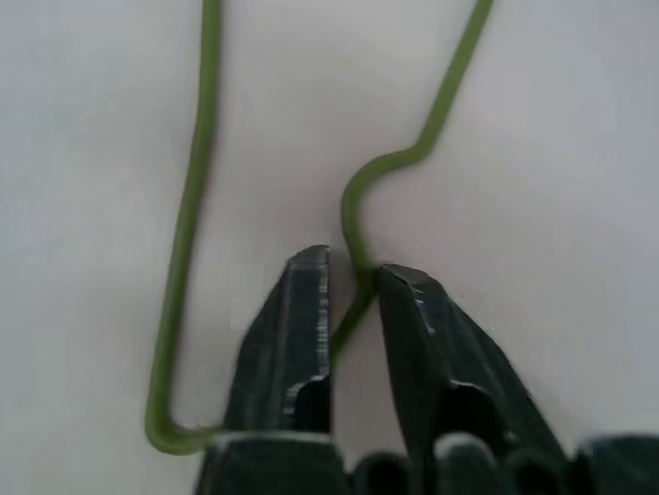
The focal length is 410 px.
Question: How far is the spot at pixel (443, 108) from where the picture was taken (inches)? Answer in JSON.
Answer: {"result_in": 4.6}

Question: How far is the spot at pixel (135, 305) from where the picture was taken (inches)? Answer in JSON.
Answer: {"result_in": 4.0}

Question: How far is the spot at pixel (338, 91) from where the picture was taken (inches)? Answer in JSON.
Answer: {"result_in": 4.4}

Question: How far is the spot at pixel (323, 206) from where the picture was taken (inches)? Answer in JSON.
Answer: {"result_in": 4.3}

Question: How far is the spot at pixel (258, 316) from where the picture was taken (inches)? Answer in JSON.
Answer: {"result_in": 2.7}

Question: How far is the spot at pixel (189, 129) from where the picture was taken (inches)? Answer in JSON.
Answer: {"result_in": 4.2}

